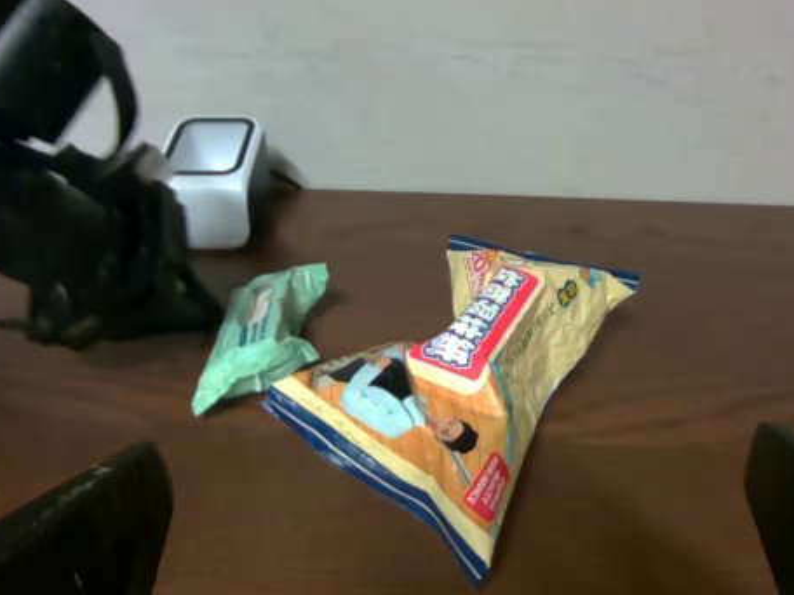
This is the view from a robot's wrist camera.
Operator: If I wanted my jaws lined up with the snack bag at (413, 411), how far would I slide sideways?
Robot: 17mm to the left
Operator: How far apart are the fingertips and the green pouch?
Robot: ~262mm
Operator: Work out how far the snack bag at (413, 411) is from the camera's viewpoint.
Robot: ~274mm
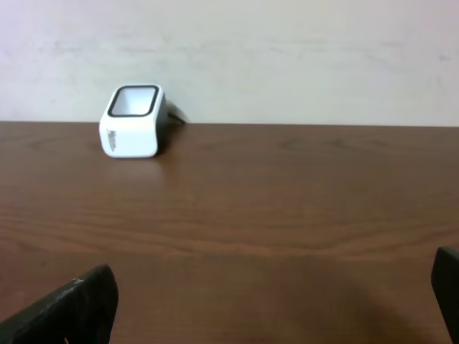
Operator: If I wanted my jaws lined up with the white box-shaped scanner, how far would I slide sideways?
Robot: 204mm to the left
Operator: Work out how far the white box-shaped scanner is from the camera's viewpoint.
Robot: ~479mm
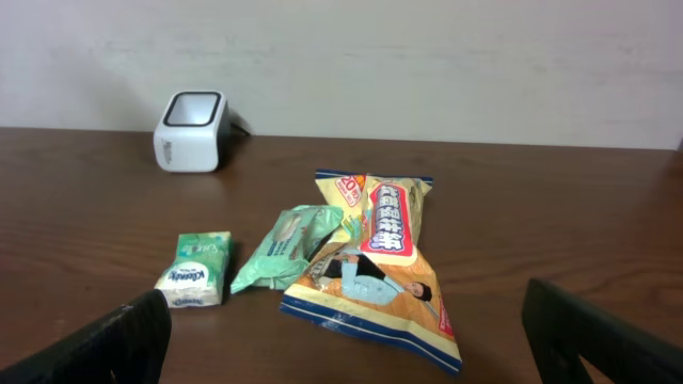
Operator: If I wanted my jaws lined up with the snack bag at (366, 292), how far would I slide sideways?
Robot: 21mm to the right
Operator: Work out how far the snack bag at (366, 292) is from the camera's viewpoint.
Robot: ~264mm
